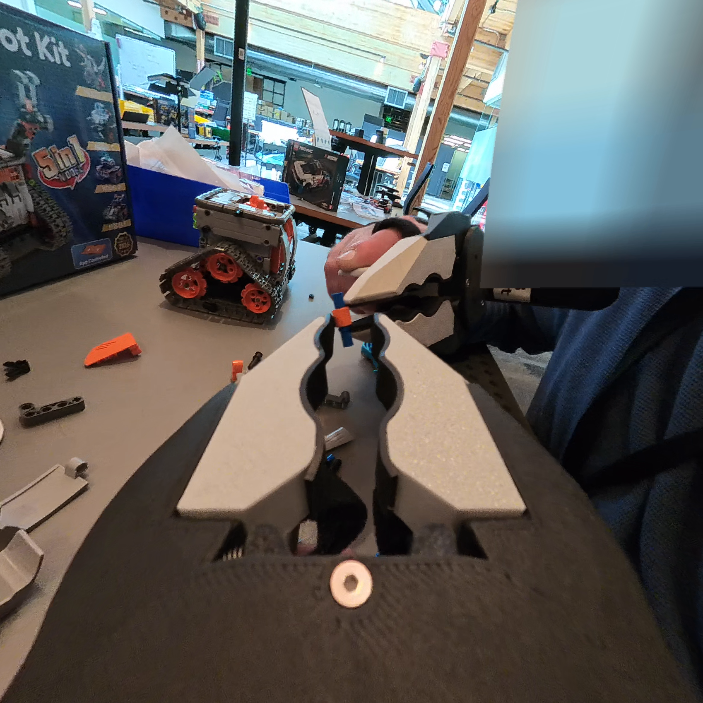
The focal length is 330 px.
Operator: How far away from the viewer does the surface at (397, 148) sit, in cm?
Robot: approximately 249.8 cm
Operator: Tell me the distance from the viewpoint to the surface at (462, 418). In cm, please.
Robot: approximately 8.3 cm
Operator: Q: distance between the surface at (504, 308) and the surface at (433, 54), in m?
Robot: approximately 6.275 m
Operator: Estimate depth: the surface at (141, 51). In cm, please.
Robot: approximately 447.1 cm
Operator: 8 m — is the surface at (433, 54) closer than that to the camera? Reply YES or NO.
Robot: YES
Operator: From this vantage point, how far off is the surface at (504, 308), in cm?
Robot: approximately 39.7 cm
